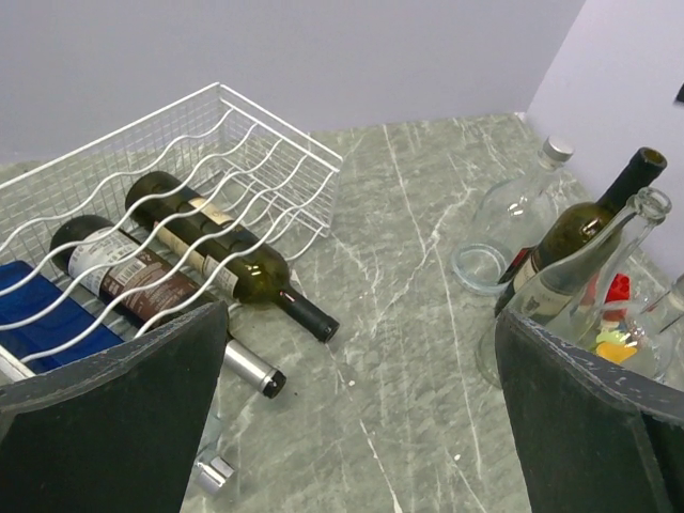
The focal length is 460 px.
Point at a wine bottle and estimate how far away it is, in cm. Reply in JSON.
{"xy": [583, 219], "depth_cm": 49.2}
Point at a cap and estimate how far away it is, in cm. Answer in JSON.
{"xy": [558, 149], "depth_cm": 49.9}
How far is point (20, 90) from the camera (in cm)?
56.4
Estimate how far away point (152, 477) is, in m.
0.099
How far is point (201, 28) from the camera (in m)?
0.600
